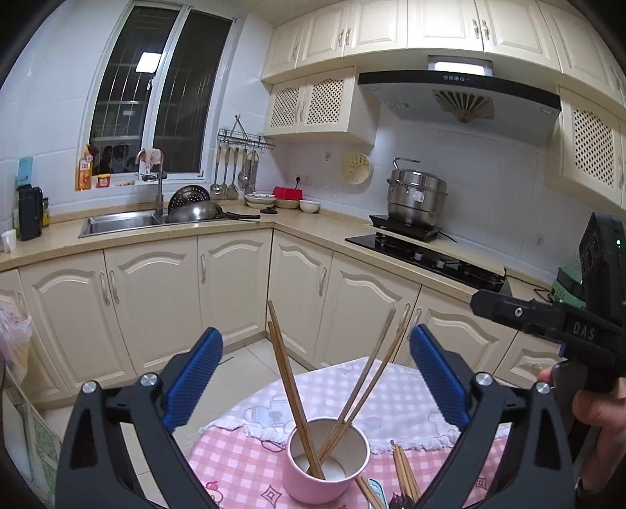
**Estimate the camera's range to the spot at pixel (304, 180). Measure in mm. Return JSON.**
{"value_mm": 1837}

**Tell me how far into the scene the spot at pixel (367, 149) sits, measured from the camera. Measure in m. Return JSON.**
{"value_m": 1.435}

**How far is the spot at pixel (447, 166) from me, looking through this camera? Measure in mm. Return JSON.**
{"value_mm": 1136}

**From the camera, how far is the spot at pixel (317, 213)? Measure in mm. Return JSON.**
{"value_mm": 1751}

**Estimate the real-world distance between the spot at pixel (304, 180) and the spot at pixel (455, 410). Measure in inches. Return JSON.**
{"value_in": 75.3}

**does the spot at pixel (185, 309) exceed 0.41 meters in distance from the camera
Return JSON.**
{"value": true}

